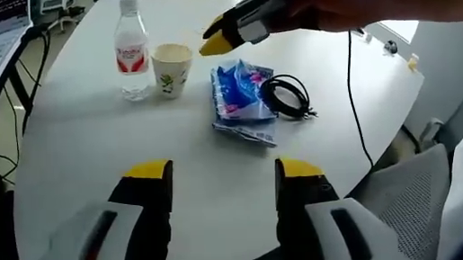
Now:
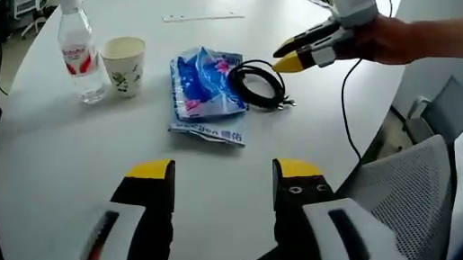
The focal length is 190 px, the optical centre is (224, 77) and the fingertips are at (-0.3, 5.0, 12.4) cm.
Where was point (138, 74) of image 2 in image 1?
[184, 78]
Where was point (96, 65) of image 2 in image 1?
[147, 66]
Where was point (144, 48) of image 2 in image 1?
[191, 55]
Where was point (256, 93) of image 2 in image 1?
[285, 103]
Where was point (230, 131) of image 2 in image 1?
[264, 133]
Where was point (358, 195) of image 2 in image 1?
[368, 199]
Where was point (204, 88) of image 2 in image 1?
[243, 95]
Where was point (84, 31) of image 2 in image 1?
[140, 33]
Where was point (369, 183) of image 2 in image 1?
[379, 189]
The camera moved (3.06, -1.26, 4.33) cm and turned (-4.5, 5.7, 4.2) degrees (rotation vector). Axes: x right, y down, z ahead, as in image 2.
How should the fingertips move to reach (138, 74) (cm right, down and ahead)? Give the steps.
Match in image 1: (184, 78)
Lens distortion: too large to triangulate
Estimated depth ≈ 27.1 cm
Right of the camera ≈ -13.1 cm
Down from the camera ≈ -0.5 cm
From the fingertips = (right, down, depth) - fingertips = (-13.1, -0.5, 27.1) - (-0.3, 5.0, 12.4) = (-12.8, -5.5, 14.7) cm
Would closing now pinch that exact spot? no
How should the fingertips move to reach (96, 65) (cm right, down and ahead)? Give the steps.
Match in image 1: (147, 66)
Lens distortion: too large to triangulate
Estimated depth ≈ 23.0 cm
Right of the camera ≈ -18.5 cm
Down from the camera ≈ -1.8 cm
From the fingertips = (right, down, depth) - fingertips = (-18.5, -1.8, 23.0) - (-0.3, 5.0, 12.4) = (-18.2, -6.8, 10.6) cm
Would closing now pinch that exact spot? no
